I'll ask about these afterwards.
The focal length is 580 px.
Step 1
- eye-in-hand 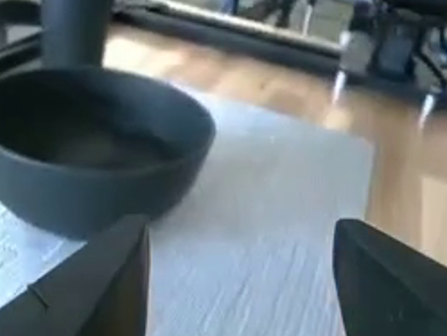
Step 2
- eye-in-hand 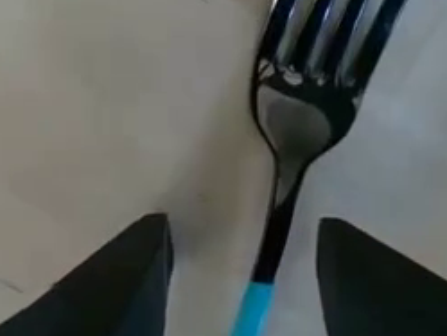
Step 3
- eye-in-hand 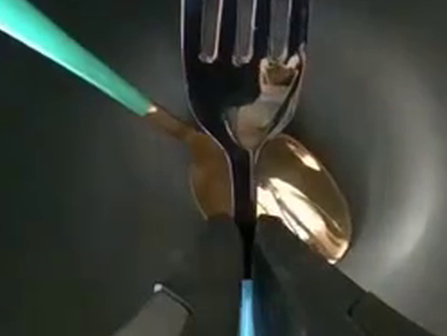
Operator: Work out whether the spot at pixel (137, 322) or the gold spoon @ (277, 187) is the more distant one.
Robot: The gold spoon @ (277, 187) lies farther out.
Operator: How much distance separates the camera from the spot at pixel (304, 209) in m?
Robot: Close to 0.186 metres.
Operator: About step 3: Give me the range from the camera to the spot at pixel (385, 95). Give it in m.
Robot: 0.180 metres from the camera.
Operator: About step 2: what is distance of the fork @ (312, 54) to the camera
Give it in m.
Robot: The depth is 0.116 metres.
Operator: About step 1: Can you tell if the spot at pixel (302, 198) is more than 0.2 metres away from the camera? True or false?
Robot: true
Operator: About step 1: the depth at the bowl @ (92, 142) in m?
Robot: Around 0.434 metres.
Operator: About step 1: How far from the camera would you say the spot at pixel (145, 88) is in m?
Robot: The spot at pixel (145, 88) sits about 0.428 metres away.
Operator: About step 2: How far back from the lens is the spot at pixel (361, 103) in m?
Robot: Depth: 0.121 metres.
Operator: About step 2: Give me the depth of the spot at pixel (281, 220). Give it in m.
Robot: Estimated at 0.121 metres.
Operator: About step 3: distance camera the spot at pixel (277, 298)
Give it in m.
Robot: 0.082 metres.
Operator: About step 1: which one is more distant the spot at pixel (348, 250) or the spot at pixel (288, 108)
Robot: the spot at pixel (288, 108)
